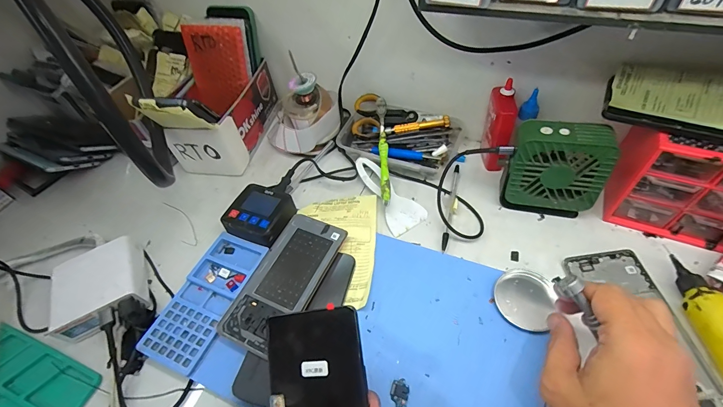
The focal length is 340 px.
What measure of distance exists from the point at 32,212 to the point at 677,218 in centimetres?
87.4

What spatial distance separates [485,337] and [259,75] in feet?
1.569

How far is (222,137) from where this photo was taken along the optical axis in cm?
46.5

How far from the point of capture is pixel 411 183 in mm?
482

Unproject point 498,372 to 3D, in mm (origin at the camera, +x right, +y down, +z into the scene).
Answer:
(125, 155, 313)

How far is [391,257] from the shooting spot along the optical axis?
39.7 centimetres

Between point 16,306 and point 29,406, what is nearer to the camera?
point 29,406

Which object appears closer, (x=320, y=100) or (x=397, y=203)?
(x=397, y=203)

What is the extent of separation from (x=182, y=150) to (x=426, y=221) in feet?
1.166

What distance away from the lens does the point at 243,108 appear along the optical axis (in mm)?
496

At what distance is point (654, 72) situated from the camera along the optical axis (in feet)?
1.136

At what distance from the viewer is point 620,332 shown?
0.219m

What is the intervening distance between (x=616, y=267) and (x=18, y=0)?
584 mm

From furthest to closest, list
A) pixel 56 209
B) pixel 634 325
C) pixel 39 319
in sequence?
pixel 56 209
pixel 39 319
pixel 634 325

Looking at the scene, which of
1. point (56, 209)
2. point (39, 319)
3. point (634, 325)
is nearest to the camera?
point (634, 325)

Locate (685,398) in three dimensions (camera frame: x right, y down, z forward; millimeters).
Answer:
(189, 114, 200)

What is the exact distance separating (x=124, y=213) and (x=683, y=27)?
647 mm

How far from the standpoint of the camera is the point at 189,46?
48.4 centimetres

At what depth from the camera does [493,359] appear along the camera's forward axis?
0.321 m

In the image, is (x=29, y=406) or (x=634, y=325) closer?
(x=634, y=325)

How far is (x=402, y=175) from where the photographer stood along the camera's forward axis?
49.0 centimetres

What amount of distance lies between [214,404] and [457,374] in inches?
9.15

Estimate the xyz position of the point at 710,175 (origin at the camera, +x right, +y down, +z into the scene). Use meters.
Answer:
(0.346, -0.028, 0.339)
